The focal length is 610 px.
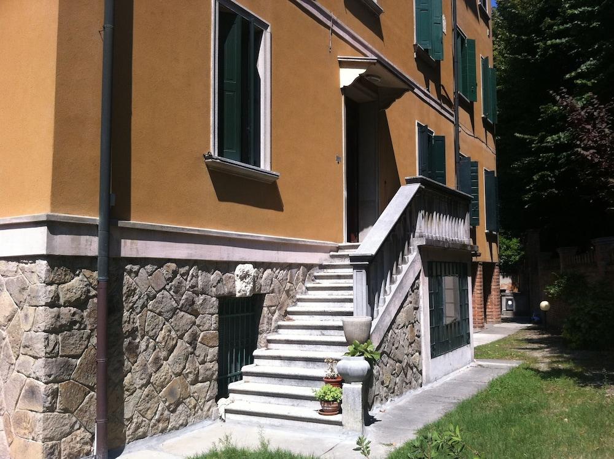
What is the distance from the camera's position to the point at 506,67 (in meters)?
21.2

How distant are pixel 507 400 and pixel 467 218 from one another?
3.97 metres

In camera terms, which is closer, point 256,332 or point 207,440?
point 207,440

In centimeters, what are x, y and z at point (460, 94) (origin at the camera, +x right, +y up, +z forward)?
(415, 365, 1647)

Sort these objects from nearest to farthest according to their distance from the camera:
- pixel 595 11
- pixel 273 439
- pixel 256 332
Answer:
pixel 273 439 → pixel 256 332 → pixel 595 11

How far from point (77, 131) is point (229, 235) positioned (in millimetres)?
2266

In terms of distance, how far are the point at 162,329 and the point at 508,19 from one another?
18.3 m

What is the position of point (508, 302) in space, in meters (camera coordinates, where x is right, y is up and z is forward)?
(8.23, -2.97, 24.97)

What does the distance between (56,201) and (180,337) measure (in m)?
1.96

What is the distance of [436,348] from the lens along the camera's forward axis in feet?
29.8

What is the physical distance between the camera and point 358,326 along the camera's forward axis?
6.36 metres

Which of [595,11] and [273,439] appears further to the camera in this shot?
[595,11]

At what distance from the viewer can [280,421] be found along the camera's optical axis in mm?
6402

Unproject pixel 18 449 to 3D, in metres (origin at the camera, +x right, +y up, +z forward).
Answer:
(-2.38, -1.81, 5.04)

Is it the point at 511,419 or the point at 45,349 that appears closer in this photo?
the point at 45,349

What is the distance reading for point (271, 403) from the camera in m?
6.76

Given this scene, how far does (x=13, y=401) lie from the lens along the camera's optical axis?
5094 mm

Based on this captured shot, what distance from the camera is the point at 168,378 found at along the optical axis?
613cm

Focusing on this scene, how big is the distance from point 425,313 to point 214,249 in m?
3.36

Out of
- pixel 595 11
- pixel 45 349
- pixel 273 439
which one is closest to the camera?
pixel 45 349

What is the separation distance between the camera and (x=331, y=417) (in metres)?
6.14

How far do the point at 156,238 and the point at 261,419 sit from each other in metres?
2.22

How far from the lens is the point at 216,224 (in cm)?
704
